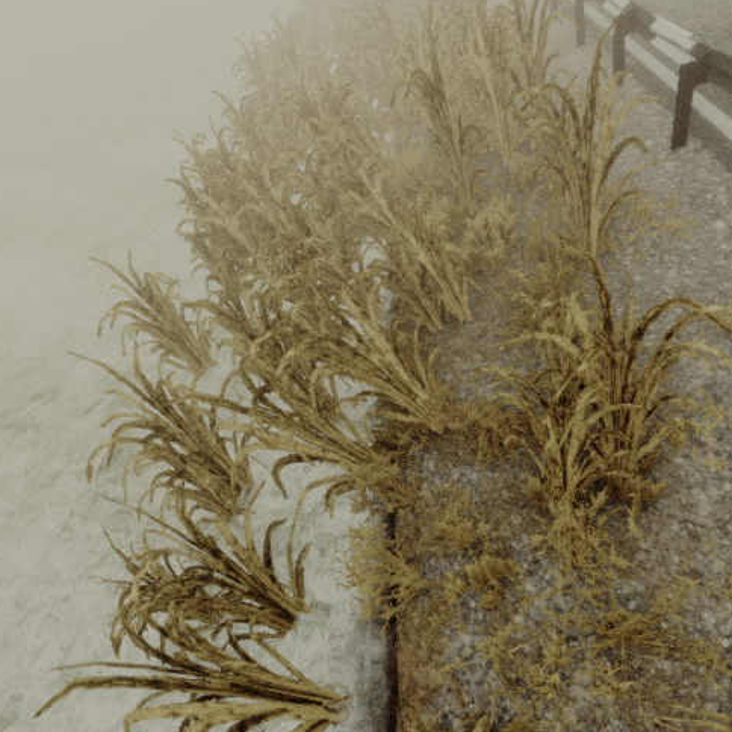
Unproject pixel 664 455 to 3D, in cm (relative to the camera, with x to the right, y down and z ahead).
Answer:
(194, 57, 315)

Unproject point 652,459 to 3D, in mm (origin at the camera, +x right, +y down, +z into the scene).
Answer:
(1744, 550, 2961)

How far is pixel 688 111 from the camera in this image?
15.7 feet

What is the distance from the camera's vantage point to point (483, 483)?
3452mm

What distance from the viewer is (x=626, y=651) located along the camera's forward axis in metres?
2.62

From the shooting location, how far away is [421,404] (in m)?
3.54

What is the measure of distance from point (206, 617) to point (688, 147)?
6420 millimetres

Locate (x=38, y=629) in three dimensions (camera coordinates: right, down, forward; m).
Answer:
(-2.83, 2.25, 4.51)

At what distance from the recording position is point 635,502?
2853 millimetres

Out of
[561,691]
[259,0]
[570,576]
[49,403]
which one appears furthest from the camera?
[259,0]

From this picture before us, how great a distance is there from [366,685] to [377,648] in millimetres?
205

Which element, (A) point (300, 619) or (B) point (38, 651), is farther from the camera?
(B) point (38, 651)

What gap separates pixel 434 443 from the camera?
384cm

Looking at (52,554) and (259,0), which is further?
(259,0)

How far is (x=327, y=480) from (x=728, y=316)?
10.3ft

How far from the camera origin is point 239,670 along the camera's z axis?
2.55 metres

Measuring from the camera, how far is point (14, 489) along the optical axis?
230 inches

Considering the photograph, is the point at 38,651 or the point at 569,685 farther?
the point at 38,651

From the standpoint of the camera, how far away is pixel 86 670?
4113 millimetres

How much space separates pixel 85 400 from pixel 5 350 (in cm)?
297

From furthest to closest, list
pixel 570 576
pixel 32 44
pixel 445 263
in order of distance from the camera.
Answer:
pixel 32 44, pixel 445 263, pixel 570 576

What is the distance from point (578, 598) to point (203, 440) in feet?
9.00
